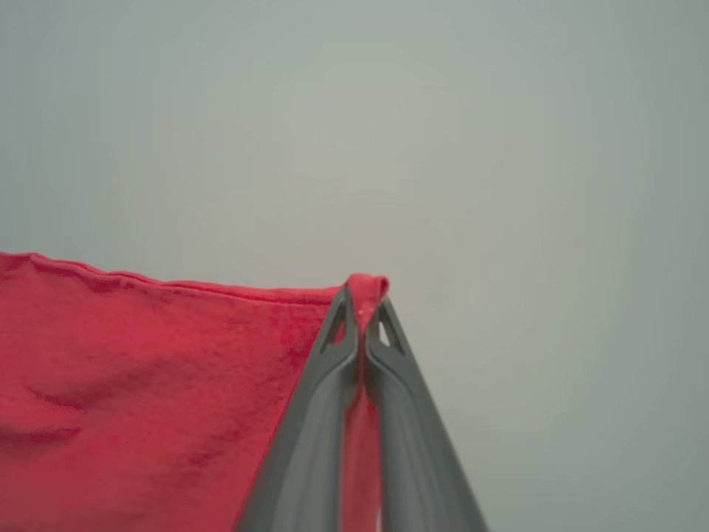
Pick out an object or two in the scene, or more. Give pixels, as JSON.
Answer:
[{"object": "garment", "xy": [61, 385]}]

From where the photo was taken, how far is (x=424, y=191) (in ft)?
1.203

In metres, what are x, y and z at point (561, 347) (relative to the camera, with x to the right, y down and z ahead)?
(0.189, 0.074, 0.333)

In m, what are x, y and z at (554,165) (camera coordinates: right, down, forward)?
(0.183, -0.093, 0.334)

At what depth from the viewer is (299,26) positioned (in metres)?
0.383

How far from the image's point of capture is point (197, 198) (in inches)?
17.04

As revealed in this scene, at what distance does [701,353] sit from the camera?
30.3 cm

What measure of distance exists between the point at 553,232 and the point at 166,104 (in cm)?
45.2

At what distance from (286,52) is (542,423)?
18.35 inches

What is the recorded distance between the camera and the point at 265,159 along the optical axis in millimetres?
411

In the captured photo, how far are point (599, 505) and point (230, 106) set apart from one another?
579mm

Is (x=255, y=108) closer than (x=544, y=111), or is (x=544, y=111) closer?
(x=544, y=111)

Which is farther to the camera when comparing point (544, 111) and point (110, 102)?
point (110, 102)

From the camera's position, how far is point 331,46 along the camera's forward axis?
38.0 centimetres

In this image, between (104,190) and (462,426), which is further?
(104,190)

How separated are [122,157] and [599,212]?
52.7 centimetres

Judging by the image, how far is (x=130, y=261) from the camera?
46.4 centimetres

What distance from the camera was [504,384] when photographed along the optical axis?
14.00 inches
